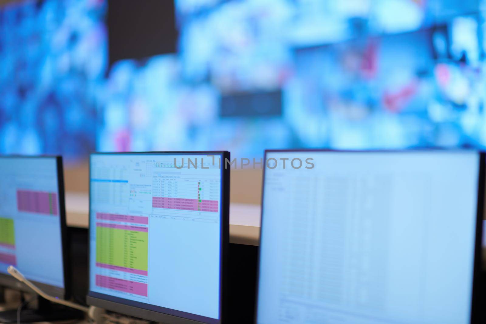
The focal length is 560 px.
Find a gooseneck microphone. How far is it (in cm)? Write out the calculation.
Location: (42, 293)
Edge pixels: (7, 270), (88, 312)
Apparent span = sqrt((88 - 7)^2 + (312 - 270)^2) = 91 px
Physical span ≈ 27.0 cm
Distance from the camera = focal length * physical span / apparent span = 560 * 27.0 / 91 = 166.2 cm
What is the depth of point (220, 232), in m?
1.305
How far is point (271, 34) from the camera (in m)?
2.151
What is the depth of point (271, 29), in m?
2.151
